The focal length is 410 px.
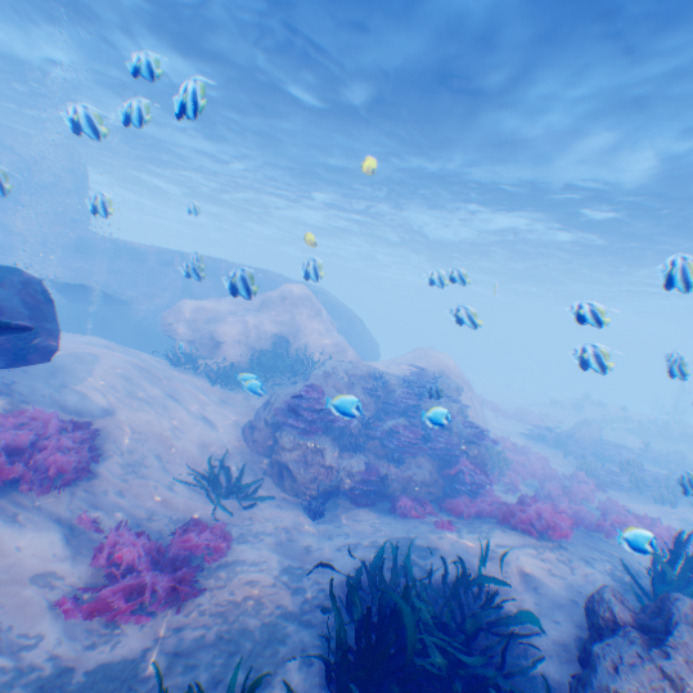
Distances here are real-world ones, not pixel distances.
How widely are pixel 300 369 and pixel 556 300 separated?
50.0 m

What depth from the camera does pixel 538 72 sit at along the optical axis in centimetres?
1211

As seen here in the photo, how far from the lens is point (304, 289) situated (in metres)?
20.4

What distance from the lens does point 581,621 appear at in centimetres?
613

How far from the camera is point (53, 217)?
72.7ft

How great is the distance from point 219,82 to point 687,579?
2024 cm

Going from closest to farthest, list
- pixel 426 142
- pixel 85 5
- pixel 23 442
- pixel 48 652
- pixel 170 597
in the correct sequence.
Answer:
pixel 48 652
pixel 170 597
pixel 23 442
pixel 85 5
pixel 426 142

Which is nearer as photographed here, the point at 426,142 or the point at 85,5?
the point at 85,5

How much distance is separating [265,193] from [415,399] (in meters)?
24.0

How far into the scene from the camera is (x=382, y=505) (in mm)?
10971

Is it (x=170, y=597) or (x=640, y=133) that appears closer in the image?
(x=170, y=597)

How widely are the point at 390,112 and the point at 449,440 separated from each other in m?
12.3

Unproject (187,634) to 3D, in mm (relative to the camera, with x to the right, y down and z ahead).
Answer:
(-2116, 3812, 5316)

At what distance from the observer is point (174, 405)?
1147 cm

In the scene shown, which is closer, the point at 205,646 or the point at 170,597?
the point at 205,646

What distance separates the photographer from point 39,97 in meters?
21.2

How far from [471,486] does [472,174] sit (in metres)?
15.2

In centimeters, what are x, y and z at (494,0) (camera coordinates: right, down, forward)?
(345, -812, 991)

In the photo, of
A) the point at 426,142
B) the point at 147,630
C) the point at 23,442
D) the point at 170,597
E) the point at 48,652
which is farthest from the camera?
the point at 426,142

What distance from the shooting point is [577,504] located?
490 inches

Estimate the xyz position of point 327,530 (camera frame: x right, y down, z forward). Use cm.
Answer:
(-43, 396, 877)

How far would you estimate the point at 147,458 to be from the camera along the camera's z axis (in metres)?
9.22

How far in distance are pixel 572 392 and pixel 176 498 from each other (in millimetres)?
77904
